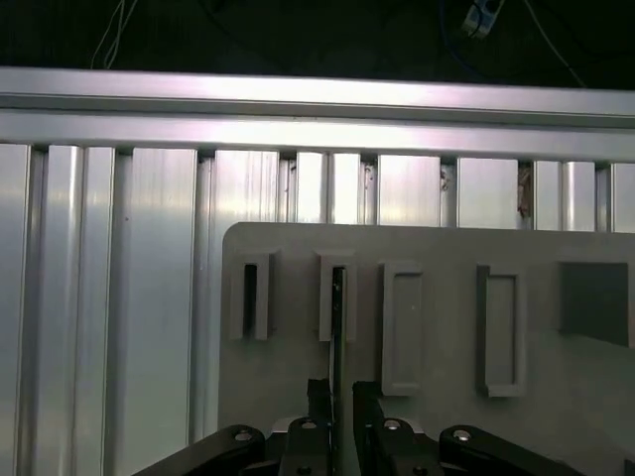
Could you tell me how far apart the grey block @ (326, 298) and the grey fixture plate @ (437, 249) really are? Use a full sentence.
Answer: The distance of the grey block @ (326, 298) from the grey fixture plate @ (437, 249) is about 5.9 centimetres.
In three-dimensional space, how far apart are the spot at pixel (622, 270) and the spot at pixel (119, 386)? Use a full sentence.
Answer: The estimated distance from the spot at pixel (119, 386) to the spot at pixel (622, 270) is 22.4 centimetres.
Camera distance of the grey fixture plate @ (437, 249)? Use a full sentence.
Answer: The grey fixture plate @ (437, 249) is at a depth of 18.4 centimetres.
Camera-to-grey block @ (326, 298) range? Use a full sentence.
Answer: The grey block @ (326, 298) is at a depth of 16.5 centimetres.
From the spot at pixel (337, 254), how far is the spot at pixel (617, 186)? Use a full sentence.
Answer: Going straight from the spot at pixel (337, 254) to the spot at pixel (617, 186) covers 14.9 centimetres.
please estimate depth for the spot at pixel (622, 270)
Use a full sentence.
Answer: Relative to the camera, the spot at pixel (622, 270) sits at a depth of 15.2 centimetres.
